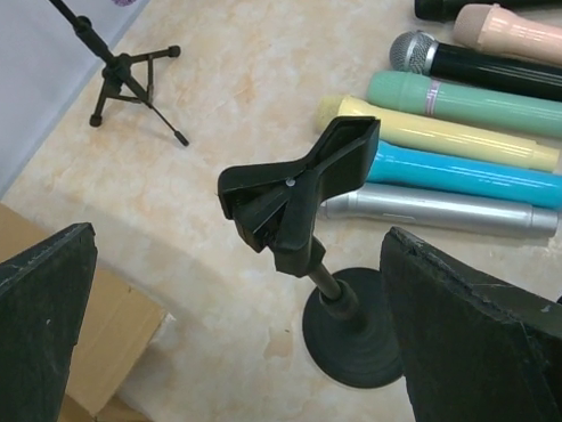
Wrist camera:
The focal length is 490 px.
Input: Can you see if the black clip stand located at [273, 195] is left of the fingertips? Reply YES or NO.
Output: NO
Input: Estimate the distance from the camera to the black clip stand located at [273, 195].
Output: ~210 mm
